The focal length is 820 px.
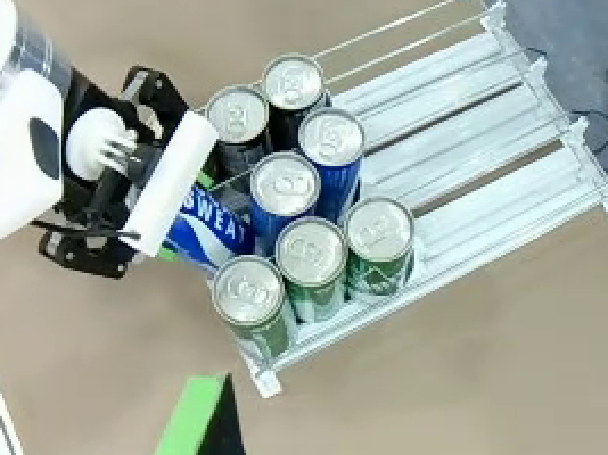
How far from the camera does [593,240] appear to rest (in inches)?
28.52

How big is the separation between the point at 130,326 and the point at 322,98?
0.26 m

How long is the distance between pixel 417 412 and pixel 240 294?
0.671 feet

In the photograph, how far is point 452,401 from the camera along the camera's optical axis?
2.241 feet

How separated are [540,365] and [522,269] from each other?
8.9cm

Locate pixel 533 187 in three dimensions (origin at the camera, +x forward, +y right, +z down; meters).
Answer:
(0.741, 0.213, -0.036)

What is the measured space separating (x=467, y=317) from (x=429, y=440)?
0.11 metres

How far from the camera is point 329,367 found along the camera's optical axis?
2.302ft

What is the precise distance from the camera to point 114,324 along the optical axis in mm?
725

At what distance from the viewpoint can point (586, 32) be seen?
1.83m

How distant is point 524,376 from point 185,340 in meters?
0.30

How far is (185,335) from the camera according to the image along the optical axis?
2.359 ft

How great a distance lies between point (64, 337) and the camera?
72.4 centimetres

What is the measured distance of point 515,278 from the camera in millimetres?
717

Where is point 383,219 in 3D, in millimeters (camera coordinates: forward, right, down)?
(597, 58, -6)

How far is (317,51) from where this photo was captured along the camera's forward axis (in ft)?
2.66

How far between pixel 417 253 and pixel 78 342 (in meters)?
0.32

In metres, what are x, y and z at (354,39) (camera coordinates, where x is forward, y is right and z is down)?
(0.812, 0.048, -0.189)
